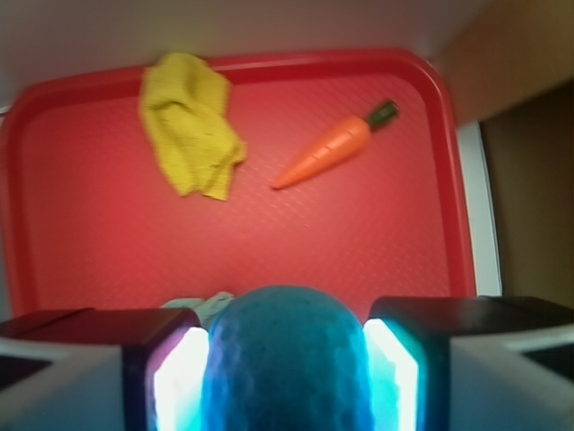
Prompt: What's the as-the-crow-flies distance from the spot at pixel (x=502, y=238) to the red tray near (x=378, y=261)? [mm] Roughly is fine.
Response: 127 mm

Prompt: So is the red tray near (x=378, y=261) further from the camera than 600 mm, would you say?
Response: No

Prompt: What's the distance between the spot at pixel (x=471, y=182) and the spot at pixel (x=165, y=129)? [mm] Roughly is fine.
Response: 281 mm

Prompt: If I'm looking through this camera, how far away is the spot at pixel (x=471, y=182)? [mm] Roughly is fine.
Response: 286 mm

